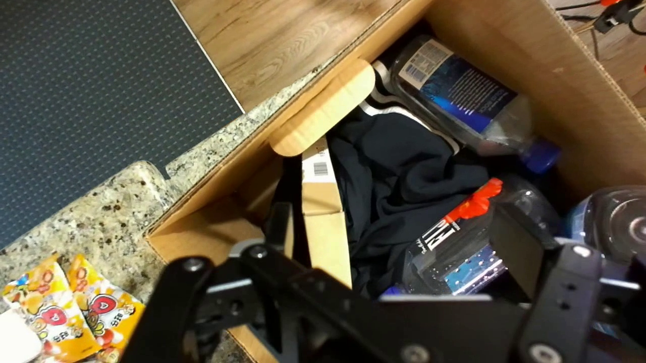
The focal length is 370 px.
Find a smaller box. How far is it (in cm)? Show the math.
Pixel: (324, 216)
Edge pixels: (304, 217), (342, 211)
Apparent span = √((342 − 304)² + (217 − 211)²) = 38 px
Physical span ≈ 2.6 cm
Distance = focal length × physical span / apparent span = 370 × 2.6 / 38 = 25.3 cm
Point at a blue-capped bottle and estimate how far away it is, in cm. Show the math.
Pixel: (465, 104)
Edge pixels: (396, 60), (555, 160)
Apparent span = √((555 − 396)² + (160 − 60)²) = 188 px
Physical span ≈ 18.0 cm
Distance = focal length × physical span / apparent span = 370 × 18.0 / 188 = 35.4 cm
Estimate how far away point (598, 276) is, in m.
0.102
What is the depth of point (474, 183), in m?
0.376
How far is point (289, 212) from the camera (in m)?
0.147
